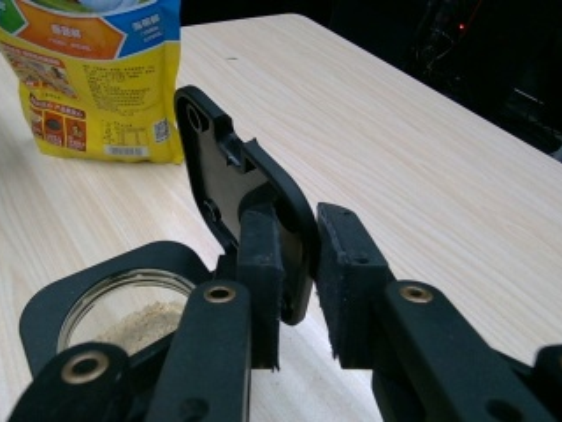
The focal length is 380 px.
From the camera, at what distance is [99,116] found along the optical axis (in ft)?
0.94

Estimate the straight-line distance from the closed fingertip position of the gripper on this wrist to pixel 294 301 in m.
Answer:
0.03

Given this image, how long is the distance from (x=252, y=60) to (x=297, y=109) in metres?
0.12

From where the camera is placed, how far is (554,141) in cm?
169.3

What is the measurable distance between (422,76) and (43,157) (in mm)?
1946

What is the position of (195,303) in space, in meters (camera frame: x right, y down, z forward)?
(-0.015, 0.017, 0.068)

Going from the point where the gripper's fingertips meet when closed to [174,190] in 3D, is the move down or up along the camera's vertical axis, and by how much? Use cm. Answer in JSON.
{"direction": "up", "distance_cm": 2.3}

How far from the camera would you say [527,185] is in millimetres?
417

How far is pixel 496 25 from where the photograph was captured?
167.2 cm

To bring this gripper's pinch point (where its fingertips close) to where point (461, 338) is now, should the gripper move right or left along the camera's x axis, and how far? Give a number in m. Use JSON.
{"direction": "right", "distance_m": 0.024}

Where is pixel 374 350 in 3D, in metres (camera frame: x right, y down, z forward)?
(0.019, 0.029, 0.079)

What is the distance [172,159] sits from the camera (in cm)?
33.1

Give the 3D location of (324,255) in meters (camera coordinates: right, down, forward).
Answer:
(0.010, 0.011, 0.095)

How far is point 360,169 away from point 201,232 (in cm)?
17.6

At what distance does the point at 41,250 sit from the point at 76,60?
13.0 centimetres

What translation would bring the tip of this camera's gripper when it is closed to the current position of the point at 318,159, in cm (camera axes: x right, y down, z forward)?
(3.3, -5.8, 26.6)

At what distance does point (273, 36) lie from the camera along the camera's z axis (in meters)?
0.57

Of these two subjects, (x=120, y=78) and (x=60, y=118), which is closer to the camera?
(x=120, y=78)

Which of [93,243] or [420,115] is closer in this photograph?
[93,243]

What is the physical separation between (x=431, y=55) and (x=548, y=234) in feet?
5.89

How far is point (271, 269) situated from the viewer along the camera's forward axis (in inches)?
3.01

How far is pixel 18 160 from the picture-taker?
302mm

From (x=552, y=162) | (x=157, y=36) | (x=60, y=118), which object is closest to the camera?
(x=157, y=36)

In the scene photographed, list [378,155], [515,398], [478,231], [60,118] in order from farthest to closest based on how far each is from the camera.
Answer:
[378,155] → [478,231] → [60,118] → [515,398]

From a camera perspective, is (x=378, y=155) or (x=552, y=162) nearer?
(x=378, y=155)

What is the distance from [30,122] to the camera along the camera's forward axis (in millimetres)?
300

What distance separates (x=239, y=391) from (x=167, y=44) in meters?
0.26
